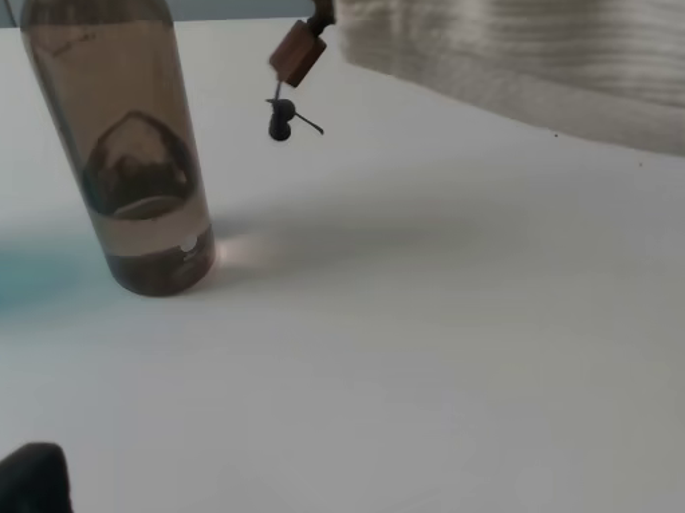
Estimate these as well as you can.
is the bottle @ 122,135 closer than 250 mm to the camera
no

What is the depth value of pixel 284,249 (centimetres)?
49.2 cm

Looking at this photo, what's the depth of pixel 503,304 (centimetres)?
46.7 cm

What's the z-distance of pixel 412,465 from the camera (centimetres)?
40.0 cm

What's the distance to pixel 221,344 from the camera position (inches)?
17.5 in

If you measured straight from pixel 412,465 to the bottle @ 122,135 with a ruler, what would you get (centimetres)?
21.3 cm

